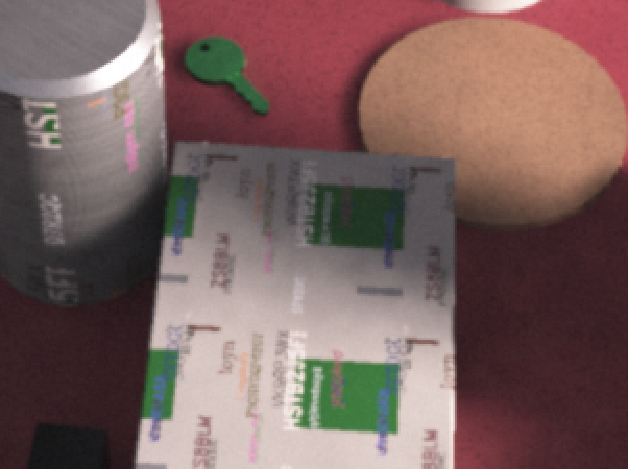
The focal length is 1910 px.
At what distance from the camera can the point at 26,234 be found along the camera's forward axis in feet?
2.111

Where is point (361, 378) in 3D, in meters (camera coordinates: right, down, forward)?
(0.015, 0.045, 0.594)

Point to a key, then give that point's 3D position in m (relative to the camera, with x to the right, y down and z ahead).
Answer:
(224,69), at (-0.035, -0.064, 0.742)

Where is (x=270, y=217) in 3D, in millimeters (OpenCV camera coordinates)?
(-14, -6, 629)

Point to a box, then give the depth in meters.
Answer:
(297, 417), 0.585 meters

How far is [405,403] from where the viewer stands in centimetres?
58.9

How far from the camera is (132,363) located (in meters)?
0.666

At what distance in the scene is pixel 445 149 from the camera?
72.2 centimetres

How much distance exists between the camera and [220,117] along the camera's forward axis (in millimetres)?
732

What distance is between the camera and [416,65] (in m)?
0.746

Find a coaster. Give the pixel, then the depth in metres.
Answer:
(499,117), 0.732 metres

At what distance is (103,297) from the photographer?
672 mm

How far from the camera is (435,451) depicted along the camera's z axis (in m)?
0.579
